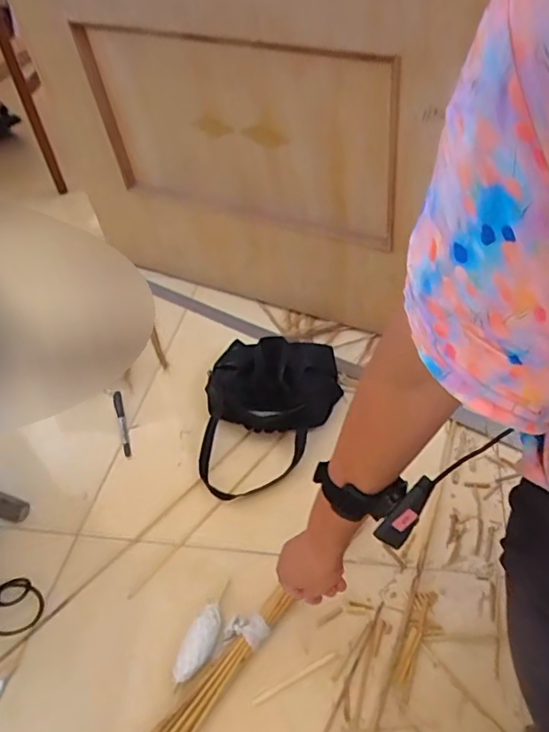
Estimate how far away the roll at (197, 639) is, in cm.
65.4
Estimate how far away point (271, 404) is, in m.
0.853
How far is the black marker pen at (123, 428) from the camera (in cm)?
91.1
